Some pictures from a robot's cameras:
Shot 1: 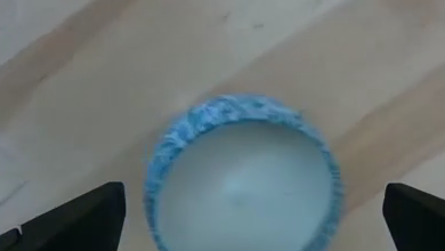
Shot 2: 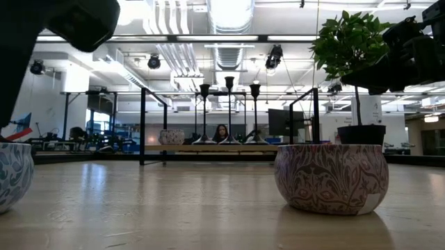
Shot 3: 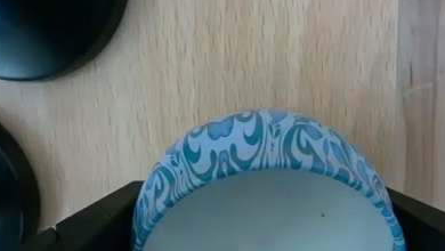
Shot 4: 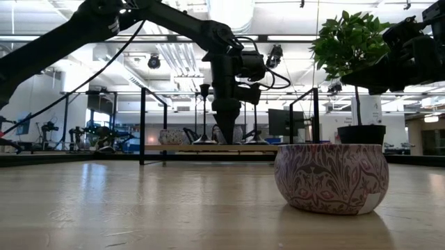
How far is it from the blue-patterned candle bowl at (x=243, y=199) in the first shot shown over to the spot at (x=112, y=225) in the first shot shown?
3.7cm
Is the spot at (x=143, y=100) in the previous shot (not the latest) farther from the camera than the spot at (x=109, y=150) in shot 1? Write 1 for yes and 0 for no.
0
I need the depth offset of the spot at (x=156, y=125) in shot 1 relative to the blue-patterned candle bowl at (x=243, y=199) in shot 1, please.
2.5cm
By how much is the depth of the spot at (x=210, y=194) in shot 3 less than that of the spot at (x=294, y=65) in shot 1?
5.7cm
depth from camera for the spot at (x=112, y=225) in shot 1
9.6cm
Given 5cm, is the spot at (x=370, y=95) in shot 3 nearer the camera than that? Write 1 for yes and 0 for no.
0
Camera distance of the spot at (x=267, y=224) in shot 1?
11.2cm
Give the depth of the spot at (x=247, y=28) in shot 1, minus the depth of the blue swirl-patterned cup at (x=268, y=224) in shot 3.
4.7cm
